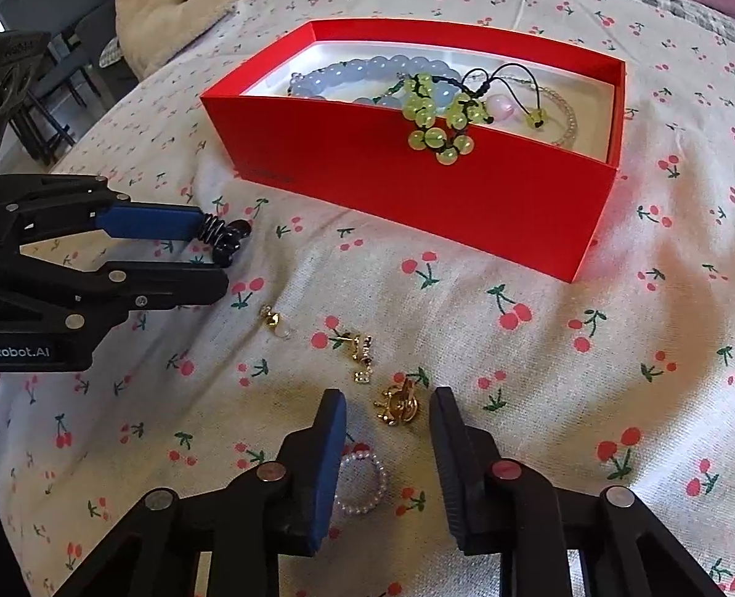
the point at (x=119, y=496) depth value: 11.4 centimeters
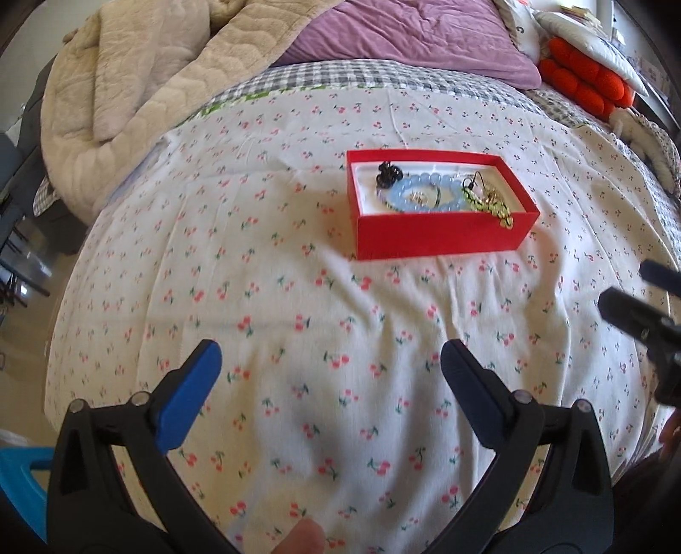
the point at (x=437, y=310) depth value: 20.3 centimeters
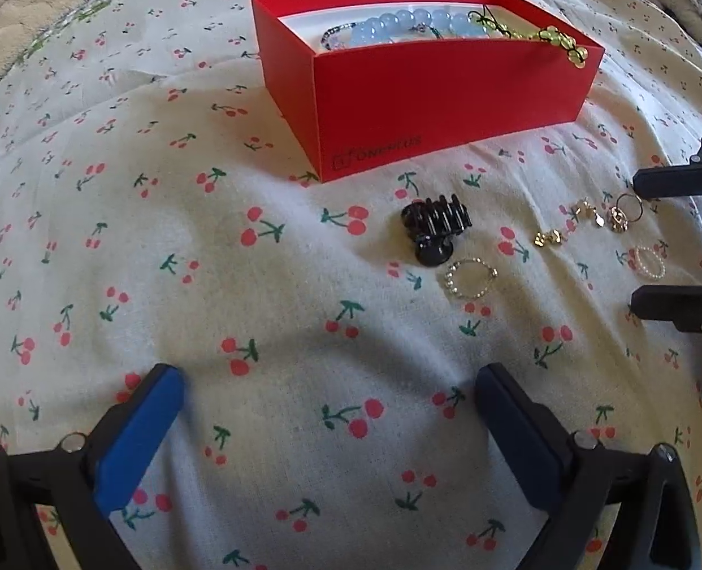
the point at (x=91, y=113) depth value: 15.9 centimeters
